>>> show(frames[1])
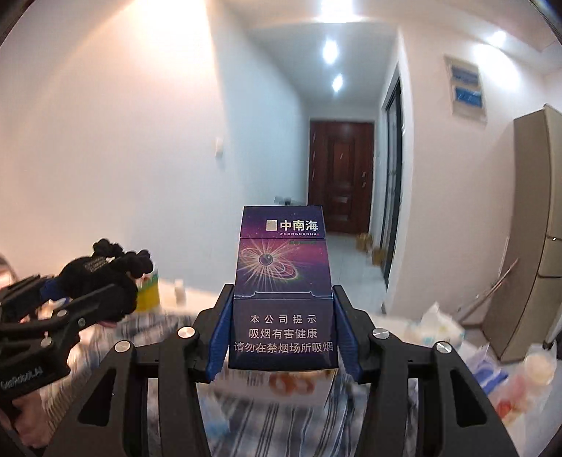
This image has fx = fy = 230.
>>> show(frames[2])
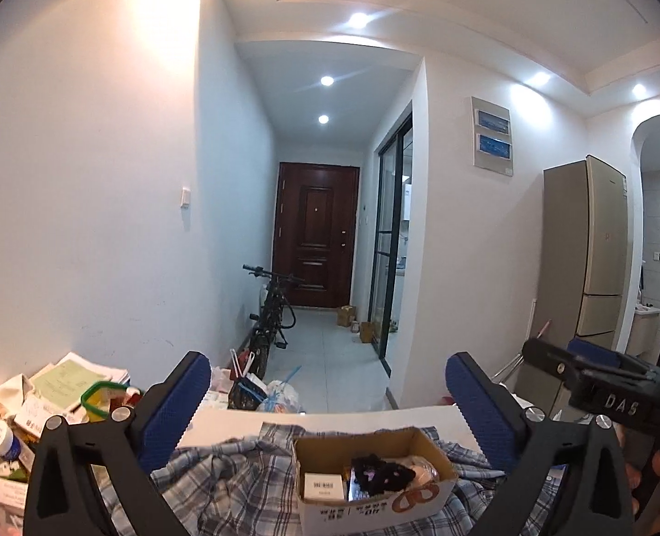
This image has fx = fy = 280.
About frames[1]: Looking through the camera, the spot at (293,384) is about 1 ft away.
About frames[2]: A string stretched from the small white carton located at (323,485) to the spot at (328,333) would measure 10 ft.
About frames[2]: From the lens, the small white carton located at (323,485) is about 1 ft away.
